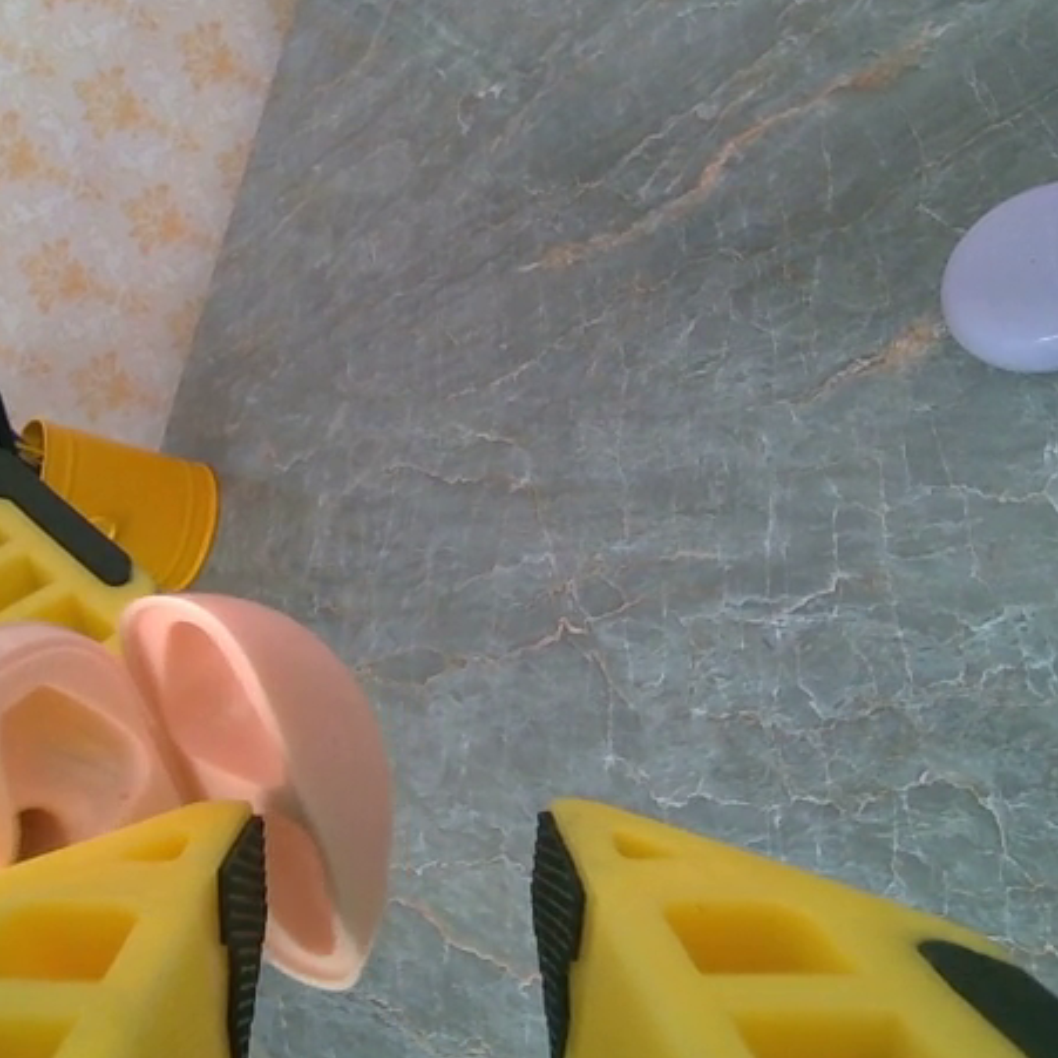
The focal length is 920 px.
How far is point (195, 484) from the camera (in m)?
0.602
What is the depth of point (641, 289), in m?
0.359
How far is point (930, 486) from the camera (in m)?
0.257
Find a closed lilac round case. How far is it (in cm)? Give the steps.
Location: (1040, 270)
Edge pixels: (1039, 186), (1039, 371)
Size in the image = 371 - 186 = 185 px
True size: about 4.8 cm
Depth = focal length * true size / size in the image = 920 * 4.8 / 185 = 23.9 cm
